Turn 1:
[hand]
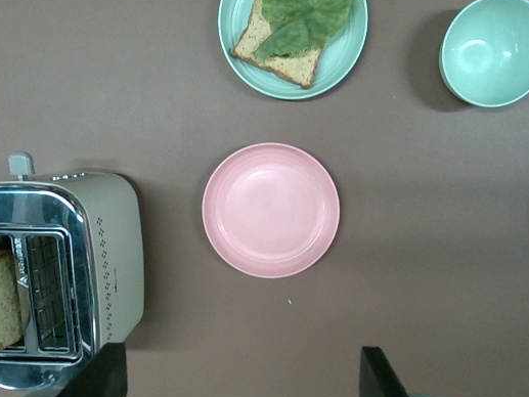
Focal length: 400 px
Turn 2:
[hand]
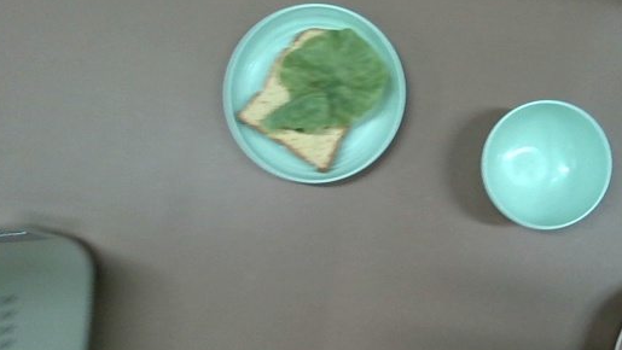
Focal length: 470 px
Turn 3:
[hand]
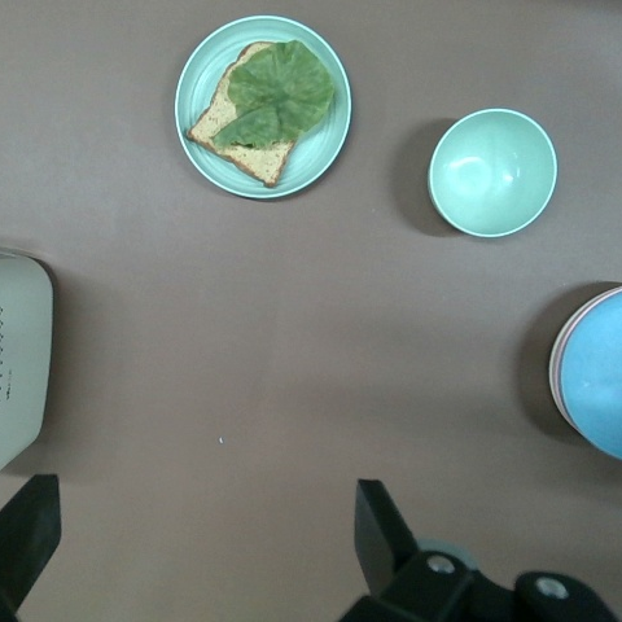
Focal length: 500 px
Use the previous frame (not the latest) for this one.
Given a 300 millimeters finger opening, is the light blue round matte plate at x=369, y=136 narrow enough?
yes
